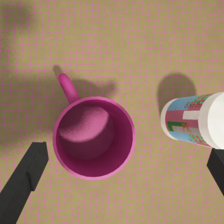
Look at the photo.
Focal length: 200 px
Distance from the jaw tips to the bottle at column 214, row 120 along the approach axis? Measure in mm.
81mm

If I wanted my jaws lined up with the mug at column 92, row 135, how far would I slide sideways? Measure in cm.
4.2cm to the left

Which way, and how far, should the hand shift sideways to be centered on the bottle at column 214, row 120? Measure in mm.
93mm to the right

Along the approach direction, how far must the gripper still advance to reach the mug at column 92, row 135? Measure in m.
0.135m

